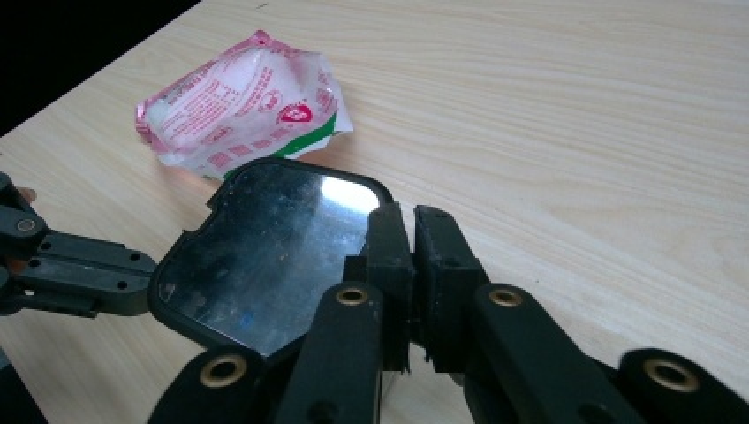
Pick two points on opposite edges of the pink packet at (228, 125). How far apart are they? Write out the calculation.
Real size ~ 13.0 cm
Edges: (164, 163), (329, 66)
Size in pixels = sqrt((329 - 164)**2 + (163 - 66)**2) = 191 px
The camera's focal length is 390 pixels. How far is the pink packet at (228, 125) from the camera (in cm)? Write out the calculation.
Depth = focal length * real size / size in pixels = 390 * 13.0 / 191 = 26.5 cm
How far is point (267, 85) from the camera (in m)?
0.28
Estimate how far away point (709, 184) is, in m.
0.21
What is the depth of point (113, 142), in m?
0.35
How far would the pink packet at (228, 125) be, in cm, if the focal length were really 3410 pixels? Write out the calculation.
Depth = focal length * real size / size in pixels = 3410 * 13.0 / 191 = 232.1 cm
